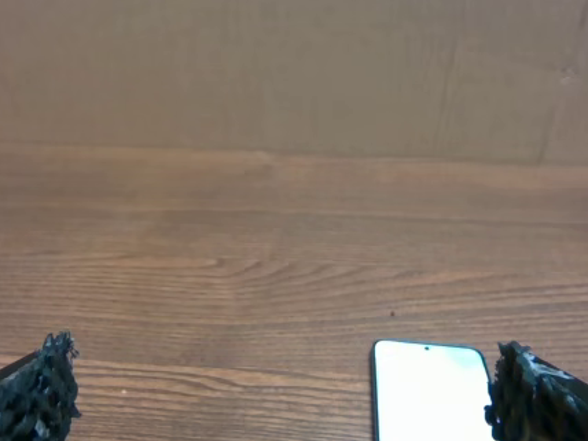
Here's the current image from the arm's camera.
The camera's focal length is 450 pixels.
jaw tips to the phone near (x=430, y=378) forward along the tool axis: 5.7 inches
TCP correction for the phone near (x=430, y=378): right by 3.7 inches / down by 6.1 inches
